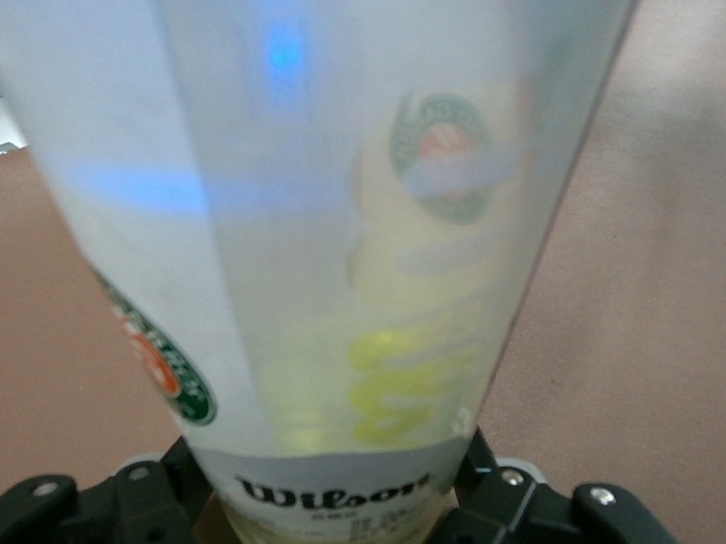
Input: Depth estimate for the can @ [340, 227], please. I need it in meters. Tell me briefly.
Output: Measured from the camera, the can @ [340, 227] is 0.064 m away.
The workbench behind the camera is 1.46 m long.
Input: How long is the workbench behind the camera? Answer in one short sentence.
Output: The workbench behind the camera is 1.46 m long.
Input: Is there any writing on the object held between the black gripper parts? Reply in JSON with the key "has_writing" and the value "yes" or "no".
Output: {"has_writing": "yes"}
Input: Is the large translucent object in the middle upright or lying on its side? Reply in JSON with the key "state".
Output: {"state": "upright"}
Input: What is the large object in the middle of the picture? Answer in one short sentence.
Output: It is a translucent plastic cup with printed logos on it.
